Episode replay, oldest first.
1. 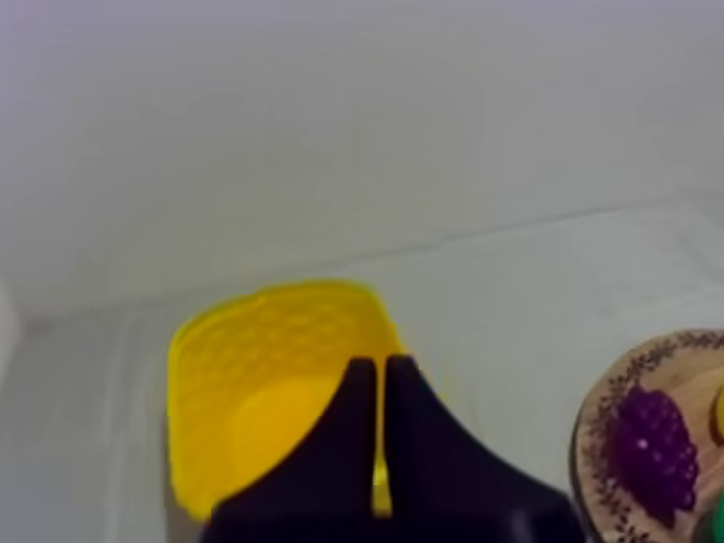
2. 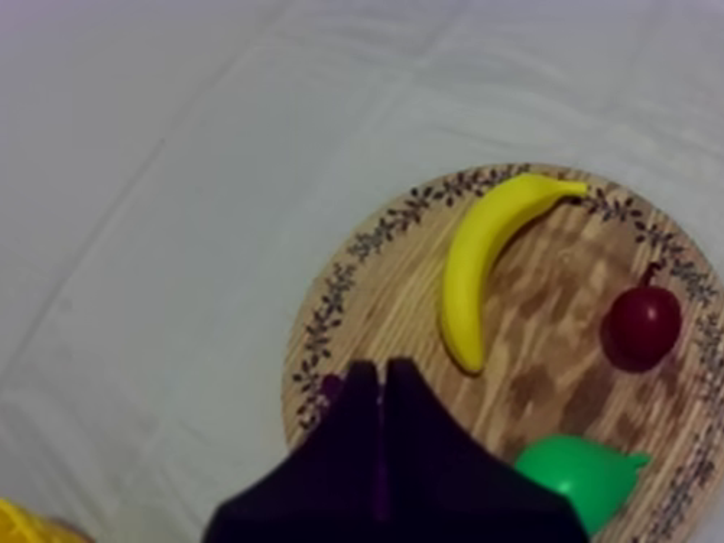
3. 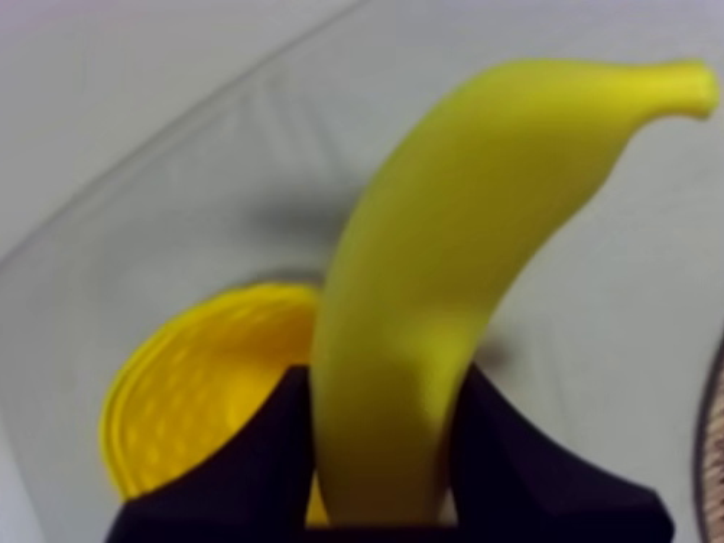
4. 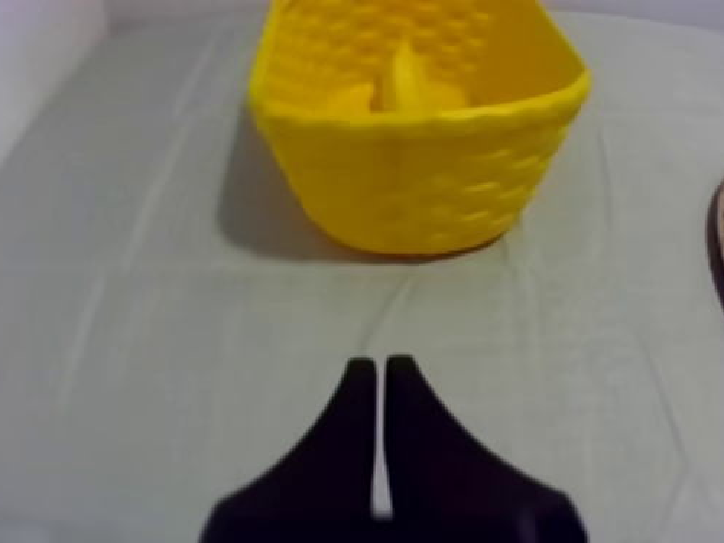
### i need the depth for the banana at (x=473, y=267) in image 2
0.387 m

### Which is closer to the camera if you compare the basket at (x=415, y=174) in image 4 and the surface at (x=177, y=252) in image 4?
the basket at (x=415, y=174) in image 4

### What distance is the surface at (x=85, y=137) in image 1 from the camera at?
0.575 m

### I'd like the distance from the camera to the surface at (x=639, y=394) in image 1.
0.436 m

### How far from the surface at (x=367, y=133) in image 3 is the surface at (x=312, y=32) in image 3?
0.090 m

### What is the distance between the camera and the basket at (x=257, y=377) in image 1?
0.545 m

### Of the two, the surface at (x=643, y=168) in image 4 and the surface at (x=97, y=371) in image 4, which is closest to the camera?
the surface at (x=97, y=371) in image 4

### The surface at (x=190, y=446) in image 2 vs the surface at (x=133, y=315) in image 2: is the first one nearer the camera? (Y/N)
Y

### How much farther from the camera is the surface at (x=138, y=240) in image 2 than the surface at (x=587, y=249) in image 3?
0.220 m

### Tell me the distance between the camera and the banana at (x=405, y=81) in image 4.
0.463 m

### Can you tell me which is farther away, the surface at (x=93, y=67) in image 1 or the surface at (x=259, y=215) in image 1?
the surface at (x=259, y=215) in image 1

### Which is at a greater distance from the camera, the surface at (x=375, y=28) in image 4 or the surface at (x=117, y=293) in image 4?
the surface at (x=375, y=28) in image 4

